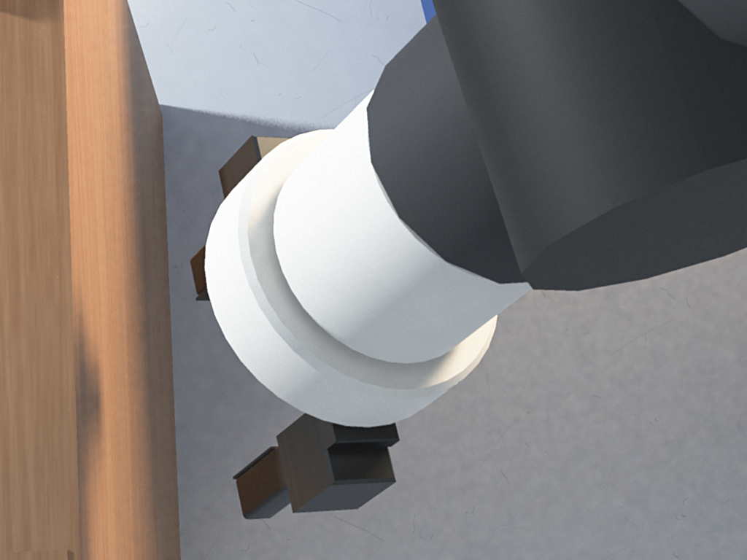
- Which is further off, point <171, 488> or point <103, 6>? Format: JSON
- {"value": "point <171, 488>"}
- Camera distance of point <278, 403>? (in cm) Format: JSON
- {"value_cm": 94}
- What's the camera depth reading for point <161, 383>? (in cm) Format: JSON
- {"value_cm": 88}
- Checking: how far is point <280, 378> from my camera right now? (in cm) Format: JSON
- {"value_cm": 56}
